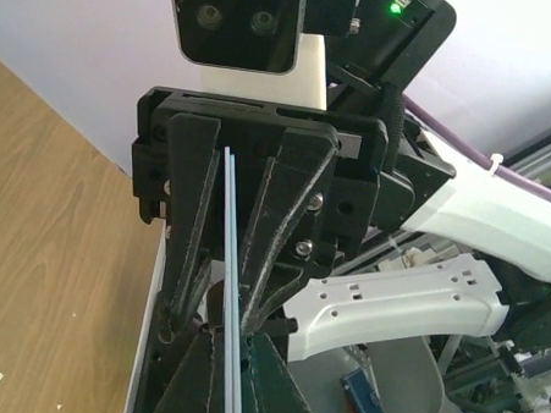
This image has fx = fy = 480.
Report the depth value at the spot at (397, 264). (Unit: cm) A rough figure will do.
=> ~78cm
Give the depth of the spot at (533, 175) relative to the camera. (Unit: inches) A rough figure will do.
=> ~27in
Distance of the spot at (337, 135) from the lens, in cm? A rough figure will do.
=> ~19cm
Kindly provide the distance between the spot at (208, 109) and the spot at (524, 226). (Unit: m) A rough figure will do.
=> ~0.29m
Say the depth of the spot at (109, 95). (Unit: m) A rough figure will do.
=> ~0.61m
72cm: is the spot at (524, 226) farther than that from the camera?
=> nope
